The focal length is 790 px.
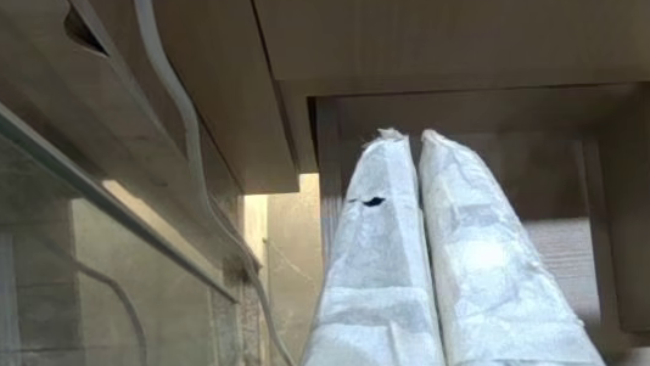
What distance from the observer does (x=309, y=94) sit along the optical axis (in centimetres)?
53.0

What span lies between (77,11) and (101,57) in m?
0.04

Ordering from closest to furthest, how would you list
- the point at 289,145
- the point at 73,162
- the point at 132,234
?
the point at 73,162
the point at 132,234
the point at 289,145

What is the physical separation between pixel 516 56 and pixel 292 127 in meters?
0.19

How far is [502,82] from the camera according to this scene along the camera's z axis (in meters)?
0.54

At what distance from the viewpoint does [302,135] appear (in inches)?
23.97

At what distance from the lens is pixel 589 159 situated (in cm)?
67.8

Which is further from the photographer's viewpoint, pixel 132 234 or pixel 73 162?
pixel 132 234

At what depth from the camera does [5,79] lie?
309 mm

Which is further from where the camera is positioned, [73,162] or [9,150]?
[73,162]

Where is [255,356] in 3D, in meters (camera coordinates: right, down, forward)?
(-0.079, 0.188, 0.849)

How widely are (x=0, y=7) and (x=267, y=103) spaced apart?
9.71 inches

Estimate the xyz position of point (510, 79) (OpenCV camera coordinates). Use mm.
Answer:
(123, -70, 530)

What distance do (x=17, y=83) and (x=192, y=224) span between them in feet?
1.01

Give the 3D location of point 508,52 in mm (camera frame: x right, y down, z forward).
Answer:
(105, -76, 459)

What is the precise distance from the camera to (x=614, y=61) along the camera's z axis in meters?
0.48

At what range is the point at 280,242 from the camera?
3.003ft

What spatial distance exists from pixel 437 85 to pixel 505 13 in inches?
5.63

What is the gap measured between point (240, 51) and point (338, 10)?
0.07 meters

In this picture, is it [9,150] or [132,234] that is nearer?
[9,150]

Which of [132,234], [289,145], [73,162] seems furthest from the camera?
[289,145]

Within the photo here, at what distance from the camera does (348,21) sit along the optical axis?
1.335ft

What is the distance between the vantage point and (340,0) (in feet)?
1.26
